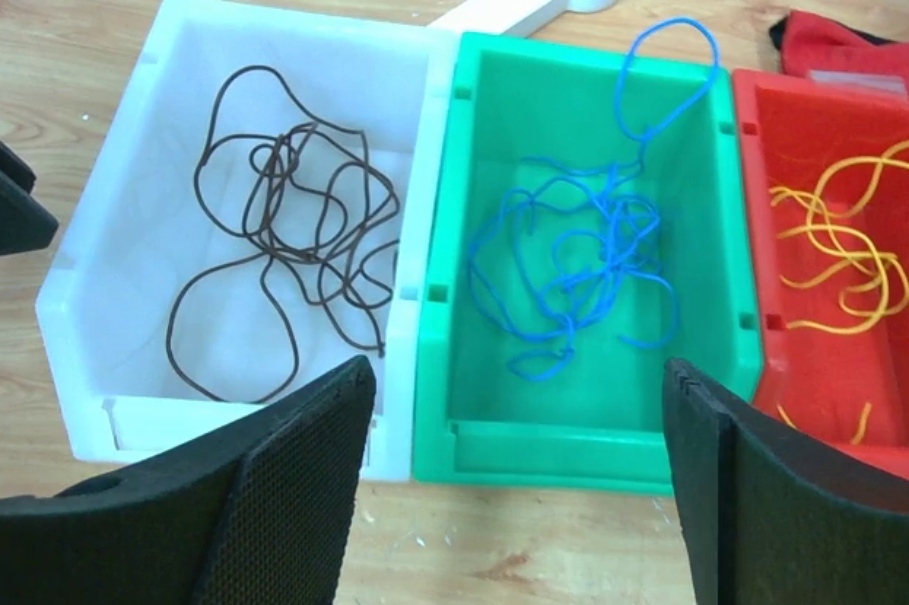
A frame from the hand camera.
Quick question: if the gripper goes left, does it move toward the white plastic bin @ (362, 67)?

yep

Would a 400 mm forward shift leave the gripper's fingertips short of the white plastic bin @ (362, 67)?

nope

